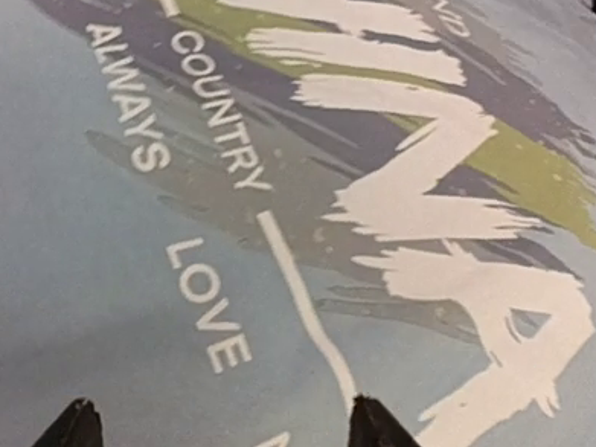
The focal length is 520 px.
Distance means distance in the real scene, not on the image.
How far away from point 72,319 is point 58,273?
1.5 cm

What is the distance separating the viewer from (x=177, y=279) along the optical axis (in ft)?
0.514

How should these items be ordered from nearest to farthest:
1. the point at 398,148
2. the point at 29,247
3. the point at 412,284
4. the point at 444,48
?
1. the point at 29,247
2. the point at 412,284
3. the point at 398,148
4. the point at 444,48

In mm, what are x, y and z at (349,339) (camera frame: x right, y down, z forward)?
(18, 39, 172)

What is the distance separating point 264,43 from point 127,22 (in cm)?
5.7

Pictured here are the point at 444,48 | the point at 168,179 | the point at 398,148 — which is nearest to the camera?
the point at 168,179

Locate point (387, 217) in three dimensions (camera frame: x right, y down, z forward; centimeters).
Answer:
(3.4, -0.2, 19.7)

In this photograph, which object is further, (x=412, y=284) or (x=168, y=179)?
(x=412, y=284)

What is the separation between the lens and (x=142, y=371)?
0.467 ft

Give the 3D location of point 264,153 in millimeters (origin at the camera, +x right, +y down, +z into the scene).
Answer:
(-12, -25, 186)

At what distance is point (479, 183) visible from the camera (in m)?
0.224

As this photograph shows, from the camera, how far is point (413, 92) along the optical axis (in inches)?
9.04

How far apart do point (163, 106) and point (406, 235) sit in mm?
102

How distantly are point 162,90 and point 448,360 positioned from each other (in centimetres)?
14.4

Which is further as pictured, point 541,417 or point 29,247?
point 541,417

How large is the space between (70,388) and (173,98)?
105mm

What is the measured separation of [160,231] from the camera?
6.31 inches

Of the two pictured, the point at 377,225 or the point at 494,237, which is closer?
the point at 377,225

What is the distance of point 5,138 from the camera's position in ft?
0.490

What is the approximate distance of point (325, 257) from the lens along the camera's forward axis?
180 millimetres

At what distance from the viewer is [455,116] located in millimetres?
234

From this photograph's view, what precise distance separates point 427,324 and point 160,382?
9.7 centimetres

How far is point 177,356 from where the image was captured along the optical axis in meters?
0.148
